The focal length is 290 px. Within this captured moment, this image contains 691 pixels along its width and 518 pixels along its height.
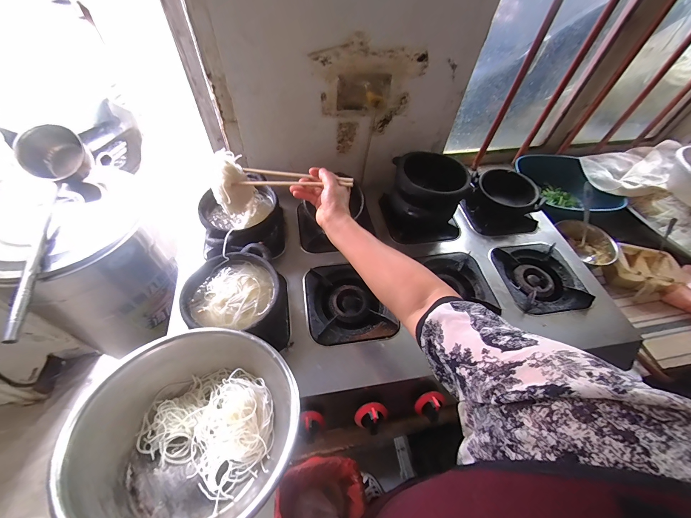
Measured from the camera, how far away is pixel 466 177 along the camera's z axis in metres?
0.680

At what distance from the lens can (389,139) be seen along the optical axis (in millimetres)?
781

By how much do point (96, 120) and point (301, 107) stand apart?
217.1 cm

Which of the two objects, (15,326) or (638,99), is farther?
(638,99)

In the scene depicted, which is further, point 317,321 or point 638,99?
point 638,99

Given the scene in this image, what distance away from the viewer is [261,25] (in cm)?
54.1

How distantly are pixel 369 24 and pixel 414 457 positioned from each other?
1.207 meters

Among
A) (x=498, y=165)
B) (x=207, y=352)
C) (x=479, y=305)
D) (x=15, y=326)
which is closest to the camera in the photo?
(x=479, y=305)

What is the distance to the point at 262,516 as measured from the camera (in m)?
1.086

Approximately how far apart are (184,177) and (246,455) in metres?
0.858

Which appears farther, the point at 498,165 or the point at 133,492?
the point at 498,165

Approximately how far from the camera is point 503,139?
37.08 inches

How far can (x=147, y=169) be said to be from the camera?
7.566ft

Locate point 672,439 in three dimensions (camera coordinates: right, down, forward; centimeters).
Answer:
(18.5, 10.2, 16.4)

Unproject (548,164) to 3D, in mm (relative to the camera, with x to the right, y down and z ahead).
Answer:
(653, -303, 937)

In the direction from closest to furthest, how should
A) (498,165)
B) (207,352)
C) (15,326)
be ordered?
(207,352) → (15,326) → (498,165)

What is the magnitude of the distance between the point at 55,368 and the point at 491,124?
1.983 m

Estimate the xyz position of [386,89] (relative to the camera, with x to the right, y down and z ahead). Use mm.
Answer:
(93, -388, 666)

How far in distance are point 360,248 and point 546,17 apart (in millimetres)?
801

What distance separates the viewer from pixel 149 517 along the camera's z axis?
35.3 cm

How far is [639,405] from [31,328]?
1646 mm

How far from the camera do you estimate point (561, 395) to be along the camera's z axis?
7.85 inches

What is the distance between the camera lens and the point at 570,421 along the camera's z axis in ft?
0.625
